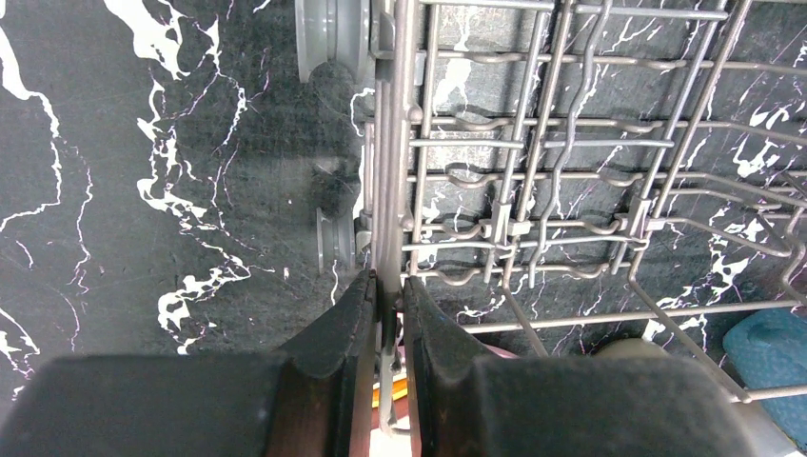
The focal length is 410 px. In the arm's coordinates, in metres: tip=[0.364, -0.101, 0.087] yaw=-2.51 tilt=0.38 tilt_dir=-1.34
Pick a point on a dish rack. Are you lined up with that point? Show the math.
Dish rack: at (402, 142)
Going straight down, the gripper lands at: (370, 200)
Error right in the picture ≈ 0.003 m
Error up in the picture ≈ 0.053 m
Picture right, in the arm's axes = (cos(yaw), sin(yaw)) = (cos(-2.51), sin(-2.51)) = (-0.807, -0.590)
Picture up, in the arm's axes = (-sin(yaw), cos(yaw)) = (0.590, -0.807)
Move = error right × picture right + error up × picture up = 0.003 × (-0.807, -0.590) + 0.053 × (0.590, -0.807) = (0.029, -0.045) m
Goal = tip + move = (0.364, -0.101) + (0.029, -0.045) = (0.393, -0.146) m
Distance to move = √(0.029² + (-0.045)²) = 0.054 m
Lined up (within 0.02 m)? 0.054 ≥ 0.02, so no
